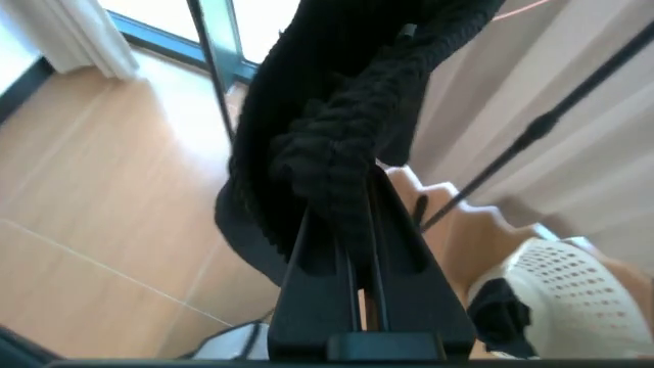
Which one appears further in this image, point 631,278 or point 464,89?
point 631,278

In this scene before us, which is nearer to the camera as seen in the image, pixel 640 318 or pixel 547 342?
pixel 640 318

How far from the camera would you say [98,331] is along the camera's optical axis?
1.131m

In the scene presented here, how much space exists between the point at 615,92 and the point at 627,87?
0.023m

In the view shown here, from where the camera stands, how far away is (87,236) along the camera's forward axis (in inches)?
49.63

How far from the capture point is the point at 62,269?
3.947ft

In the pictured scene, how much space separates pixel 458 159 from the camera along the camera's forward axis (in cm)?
119.3

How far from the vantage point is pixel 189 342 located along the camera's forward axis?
1143 millimetres

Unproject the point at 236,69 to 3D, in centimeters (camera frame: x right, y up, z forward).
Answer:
(-42.2, 55.7, 158.9)

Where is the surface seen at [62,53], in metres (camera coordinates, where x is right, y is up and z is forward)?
(-1.146, 0.576, 1.439)

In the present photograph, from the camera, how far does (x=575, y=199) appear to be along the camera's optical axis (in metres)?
1.042

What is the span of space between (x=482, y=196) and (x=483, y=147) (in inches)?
9.00

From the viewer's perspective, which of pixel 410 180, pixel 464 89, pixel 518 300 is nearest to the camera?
pixel 464 89

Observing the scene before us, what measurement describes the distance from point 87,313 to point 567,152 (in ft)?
5.323

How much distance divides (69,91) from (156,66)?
39.7cm

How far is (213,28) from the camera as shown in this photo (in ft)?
4.327

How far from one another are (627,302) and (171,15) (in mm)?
1993

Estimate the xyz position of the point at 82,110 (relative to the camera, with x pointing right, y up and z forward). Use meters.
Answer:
(-1.094, 0.335, 1.485)

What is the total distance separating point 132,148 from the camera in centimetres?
143.2

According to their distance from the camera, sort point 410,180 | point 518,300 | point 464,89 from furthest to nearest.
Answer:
point 410,180
point 518,300
point 464,89

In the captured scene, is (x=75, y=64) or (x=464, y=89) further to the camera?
(x=75, y=64)

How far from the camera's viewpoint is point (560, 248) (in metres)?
1.055

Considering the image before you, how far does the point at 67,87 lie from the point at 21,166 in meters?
0.420
